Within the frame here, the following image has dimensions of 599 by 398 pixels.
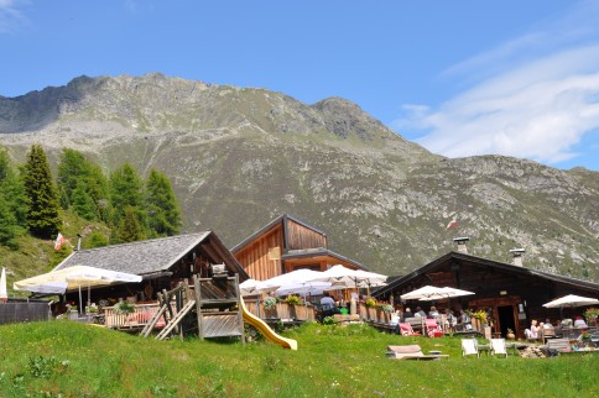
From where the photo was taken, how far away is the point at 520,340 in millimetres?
39134

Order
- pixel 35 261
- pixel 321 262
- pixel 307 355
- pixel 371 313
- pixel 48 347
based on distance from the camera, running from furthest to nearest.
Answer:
pixel 35 261, pixel 321 262, pixel 371 313, pixel 307 355, pixel 48 347

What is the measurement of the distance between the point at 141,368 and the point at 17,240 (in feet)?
172

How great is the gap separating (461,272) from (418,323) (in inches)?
360

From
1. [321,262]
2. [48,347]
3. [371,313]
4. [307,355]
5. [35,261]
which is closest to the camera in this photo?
[48,347]

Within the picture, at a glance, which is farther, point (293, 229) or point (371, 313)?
point (293, 229)

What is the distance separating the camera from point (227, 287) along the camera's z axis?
31.9 meters

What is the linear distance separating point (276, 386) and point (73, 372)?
5325mm

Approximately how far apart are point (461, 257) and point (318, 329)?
49.8 feet

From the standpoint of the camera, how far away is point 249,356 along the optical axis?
23.7m

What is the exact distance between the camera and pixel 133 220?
78.7m

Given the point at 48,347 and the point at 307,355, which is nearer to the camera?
the point at 48,347

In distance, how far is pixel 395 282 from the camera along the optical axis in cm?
4662

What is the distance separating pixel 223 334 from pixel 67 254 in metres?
40.6

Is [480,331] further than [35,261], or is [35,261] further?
[35,261]

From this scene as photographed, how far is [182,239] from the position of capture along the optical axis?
40674 millimetres

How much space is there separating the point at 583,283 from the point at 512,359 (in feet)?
53.4

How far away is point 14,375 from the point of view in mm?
17433

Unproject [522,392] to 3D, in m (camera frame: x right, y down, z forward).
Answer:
(6.93, 6.01, 22.45)

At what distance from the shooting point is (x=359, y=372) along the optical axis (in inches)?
899

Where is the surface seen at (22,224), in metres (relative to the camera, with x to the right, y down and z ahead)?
(-27.10, 2.50, 72.02)

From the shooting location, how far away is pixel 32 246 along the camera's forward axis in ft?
227

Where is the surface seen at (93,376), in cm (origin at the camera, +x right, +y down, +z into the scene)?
(-518, 447, 1837)
